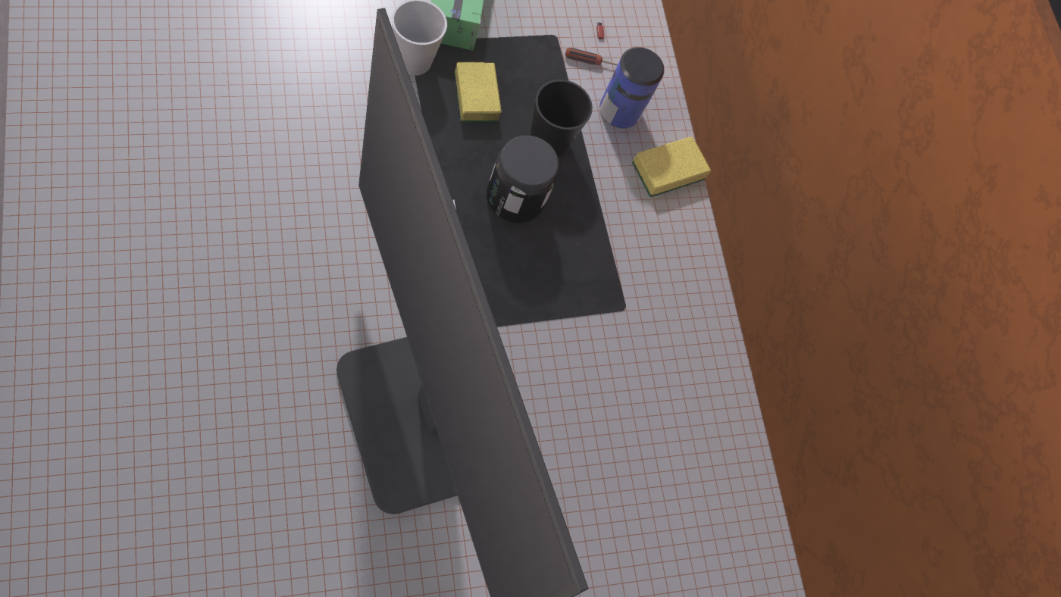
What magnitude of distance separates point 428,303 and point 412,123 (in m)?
0.211

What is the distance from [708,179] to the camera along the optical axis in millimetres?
2062

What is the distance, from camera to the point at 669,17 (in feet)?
7.218

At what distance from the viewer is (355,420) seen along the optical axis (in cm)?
133.0

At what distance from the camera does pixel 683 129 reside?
1619mm

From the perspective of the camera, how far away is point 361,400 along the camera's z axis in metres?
1.342

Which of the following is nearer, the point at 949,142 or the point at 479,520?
the point at 479,520

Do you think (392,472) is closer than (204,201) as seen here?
Yes

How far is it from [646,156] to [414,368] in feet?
1.566

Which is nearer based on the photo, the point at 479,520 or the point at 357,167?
the point at 479,520

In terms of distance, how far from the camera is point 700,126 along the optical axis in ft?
6.836

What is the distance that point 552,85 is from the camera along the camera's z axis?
1487 mm

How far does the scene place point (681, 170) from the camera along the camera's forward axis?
1.555 metres

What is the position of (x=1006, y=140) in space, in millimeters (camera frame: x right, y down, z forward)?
(560, -186, 1235)

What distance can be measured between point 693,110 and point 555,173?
78.4cm

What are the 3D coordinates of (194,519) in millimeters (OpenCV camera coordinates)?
(-402, 264, 1255)

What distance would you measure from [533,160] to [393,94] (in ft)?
1.307
